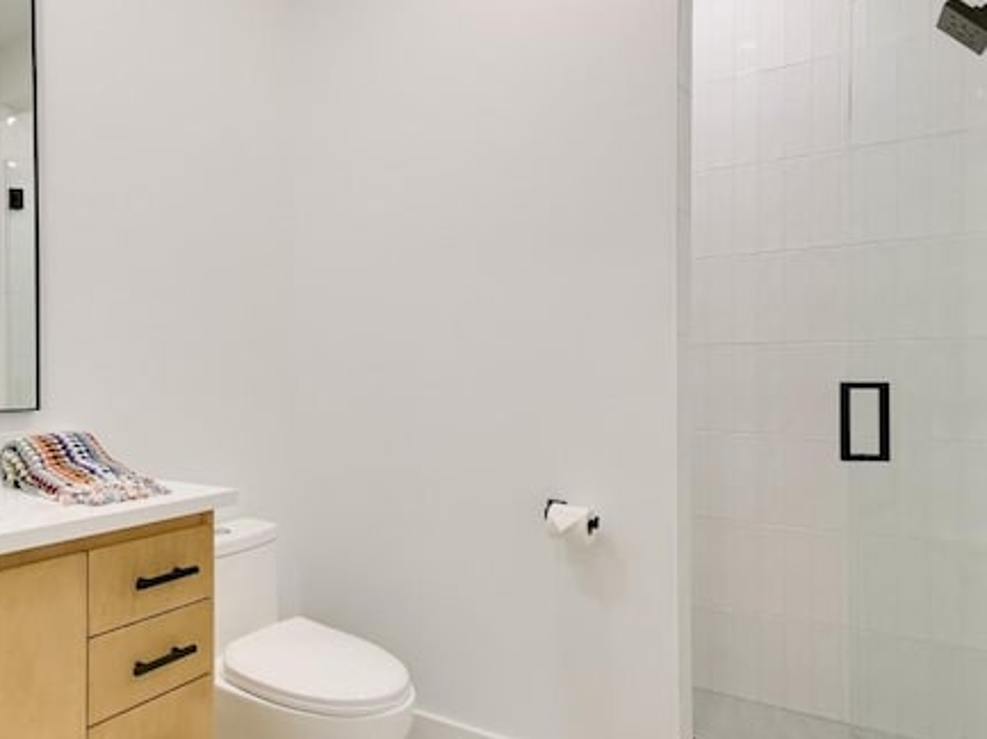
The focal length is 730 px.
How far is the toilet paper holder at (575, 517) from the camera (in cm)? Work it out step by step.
Opposite edges: (542, 513), (600, 523)
True span ~ 15.3 cm
Apparent span = sqrt((600 - 542)**2 + (523 - 513)**2) = 59 px
Distance = focal length * true span / apparent span = 730 * 15.3 / 59 = 189.3 cm
